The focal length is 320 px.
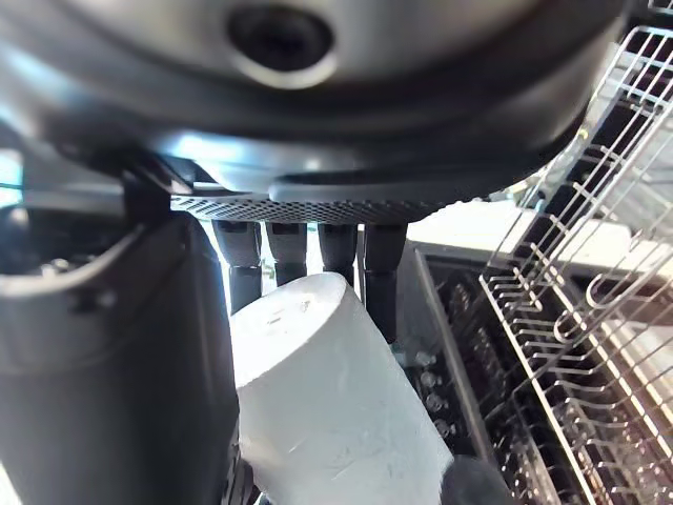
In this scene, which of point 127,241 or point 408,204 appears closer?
point 127,241

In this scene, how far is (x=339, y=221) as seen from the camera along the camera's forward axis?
9.6cm

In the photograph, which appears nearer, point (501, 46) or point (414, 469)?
point (501, 46)

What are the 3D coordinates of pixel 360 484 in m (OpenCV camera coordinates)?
(0.007, 0.062, 0.090)

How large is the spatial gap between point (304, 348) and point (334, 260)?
0.222 ft

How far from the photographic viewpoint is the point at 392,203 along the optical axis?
79 millimetres

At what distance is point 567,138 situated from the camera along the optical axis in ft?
0.200

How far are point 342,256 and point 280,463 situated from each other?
0.084 m

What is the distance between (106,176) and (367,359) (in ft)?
0.252

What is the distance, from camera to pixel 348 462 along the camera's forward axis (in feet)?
0.293

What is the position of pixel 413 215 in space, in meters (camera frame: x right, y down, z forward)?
(0.021, -0.013, 0.087)

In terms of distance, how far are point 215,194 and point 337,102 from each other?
0.050 meters

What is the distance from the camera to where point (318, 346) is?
0.085 meters

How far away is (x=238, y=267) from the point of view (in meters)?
0.148

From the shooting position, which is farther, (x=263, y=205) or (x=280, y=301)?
(x=280, y=301)

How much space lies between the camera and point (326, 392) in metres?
0.087

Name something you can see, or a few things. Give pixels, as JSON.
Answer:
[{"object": "white cup", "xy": [326, 404]}]

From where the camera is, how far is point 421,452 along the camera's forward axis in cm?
10.0
